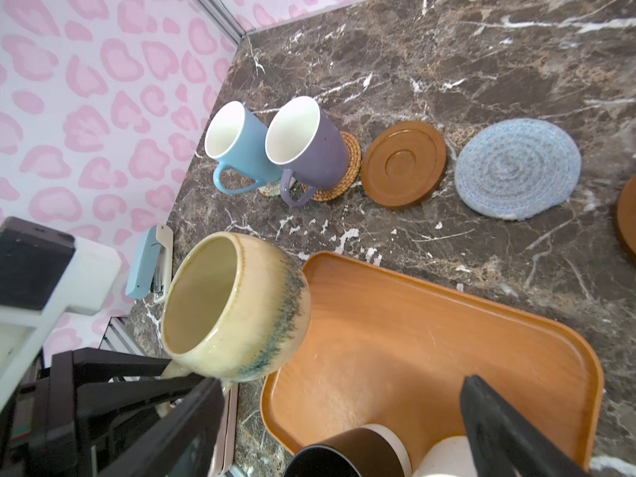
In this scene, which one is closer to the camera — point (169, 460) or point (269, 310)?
point (169, 460)

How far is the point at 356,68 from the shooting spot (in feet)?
1.414

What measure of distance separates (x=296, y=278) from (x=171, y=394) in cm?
10.6

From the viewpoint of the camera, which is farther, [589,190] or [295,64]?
[295,64]

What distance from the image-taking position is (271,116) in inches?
20.82

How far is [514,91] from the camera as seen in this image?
0.921 feet

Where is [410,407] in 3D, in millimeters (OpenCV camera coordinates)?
(93, 158, 260)

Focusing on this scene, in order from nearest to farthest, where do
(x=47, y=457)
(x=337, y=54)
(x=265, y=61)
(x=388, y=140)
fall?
(x=47, y=457)
(x=388, y=140)
(x=337, y=54)
(x=265, y=61)

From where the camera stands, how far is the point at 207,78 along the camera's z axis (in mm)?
715

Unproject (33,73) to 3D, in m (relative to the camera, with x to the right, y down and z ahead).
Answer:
(-0.494, -0.270, 0.513)

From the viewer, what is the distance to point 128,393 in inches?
6.41

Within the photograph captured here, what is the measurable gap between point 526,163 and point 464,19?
0.222 meters

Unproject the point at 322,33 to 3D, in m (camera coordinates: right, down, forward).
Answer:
(0.010, -0.364, 0.509)

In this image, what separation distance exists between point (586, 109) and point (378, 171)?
8.37 inches

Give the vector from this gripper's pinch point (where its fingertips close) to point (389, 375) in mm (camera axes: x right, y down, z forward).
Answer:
(70, 85, 185)

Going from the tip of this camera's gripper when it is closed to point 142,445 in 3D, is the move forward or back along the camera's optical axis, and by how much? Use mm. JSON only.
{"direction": "back", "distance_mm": 26}

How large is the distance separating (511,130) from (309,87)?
34.4cm

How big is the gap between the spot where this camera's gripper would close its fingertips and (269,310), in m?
0.088

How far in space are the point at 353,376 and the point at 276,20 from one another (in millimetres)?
721

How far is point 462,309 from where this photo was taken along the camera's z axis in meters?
0.255

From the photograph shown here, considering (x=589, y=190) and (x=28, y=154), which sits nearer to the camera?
(x=589, y=190)

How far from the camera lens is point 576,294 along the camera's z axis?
0.692 feet

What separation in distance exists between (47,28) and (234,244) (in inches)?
24.59

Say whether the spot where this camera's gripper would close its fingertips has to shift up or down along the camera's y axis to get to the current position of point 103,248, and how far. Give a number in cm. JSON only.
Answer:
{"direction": "up", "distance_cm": 4.6}

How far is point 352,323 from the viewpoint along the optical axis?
31.9 cm

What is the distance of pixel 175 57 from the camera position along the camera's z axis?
2.151ft

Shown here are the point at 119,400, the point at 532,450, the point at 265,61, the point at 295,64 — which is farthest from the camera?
the point at 265,61
